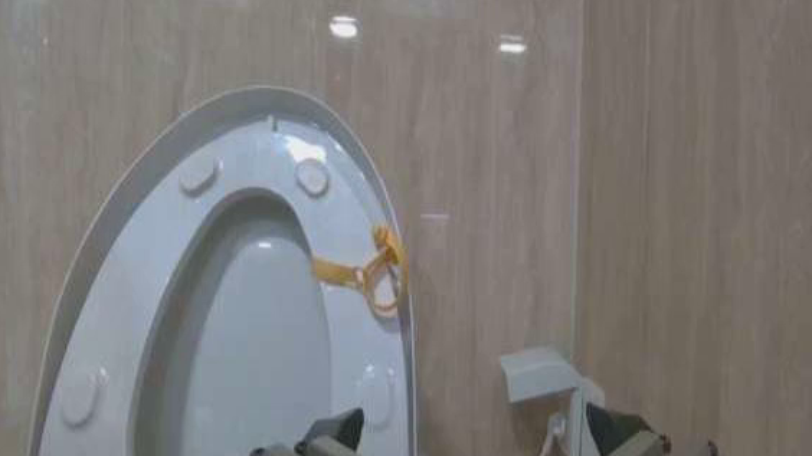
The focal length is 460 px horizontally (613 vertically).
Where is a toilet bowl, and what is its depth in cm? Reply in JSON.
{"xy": [200, 347], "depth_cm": 54.3}
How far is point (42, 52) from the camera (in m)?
0.761
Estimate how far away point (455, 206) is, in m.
0.845
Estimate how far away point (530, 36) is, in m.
0.858
